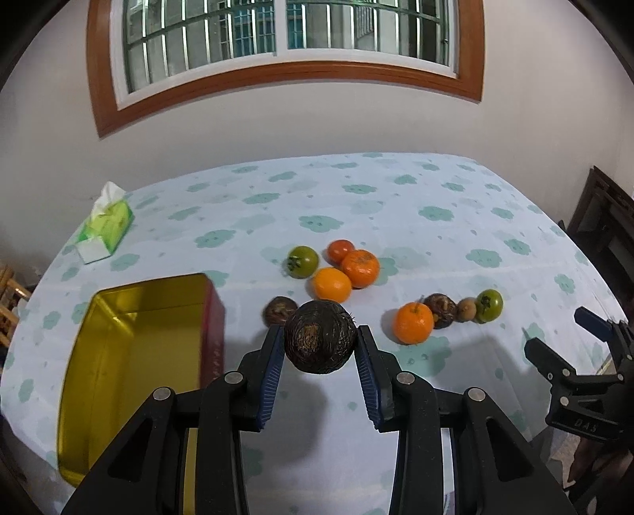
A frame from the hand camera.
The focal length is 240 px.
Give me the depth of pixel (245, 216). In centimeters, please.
39.3 cm
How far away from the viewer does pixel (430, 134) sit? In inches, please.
29.8 in
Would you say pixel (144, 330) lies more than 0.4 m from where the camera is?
No
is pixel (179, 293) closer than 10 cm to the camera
No
